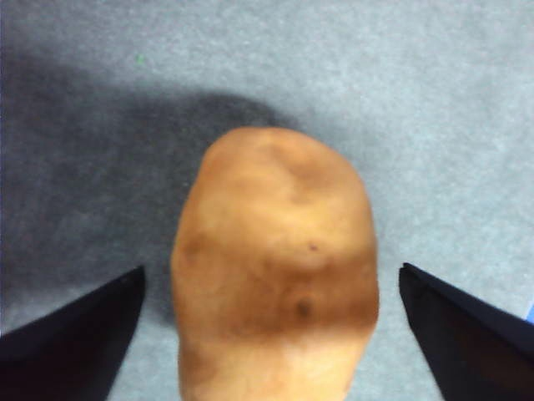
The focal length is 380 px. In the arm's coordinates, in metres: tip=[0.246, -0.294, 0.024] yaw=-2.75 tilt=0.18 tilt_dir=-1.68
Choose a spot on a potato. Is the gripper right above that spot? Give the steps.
Potato: at (275, 267)
Going straight down, the gripper lands at: (273, 277)
Gap right in the picture ~ -0.002 m
Gap up in the picture ~ 0.018 m
Picture right, in the arm's axes = (cos(yaw), sin(yaw)) = (cos(-2.75), sin(-2.75)) = (-0.924, -0.382)
Picture up, in the arm's axes = (-sin(yaw), cos(yaw)) = (0.382, -0.924)
Move = gap right * picture right + gap up * picture up = -0.002 * (-0.924, -0.382) + 0.018 * (0.382, -0.924) = (0.009, -0.016) m
New position = tip + move = (0.246, -0.294) + (0.009, -0.016) = (0.255, -0.310) m
Length of the move = sqrt(0.009**2 + (-0.016)**2) = 0.018 m
Lined up (within 0.02 m)? 0.018 < 0.02, so yes
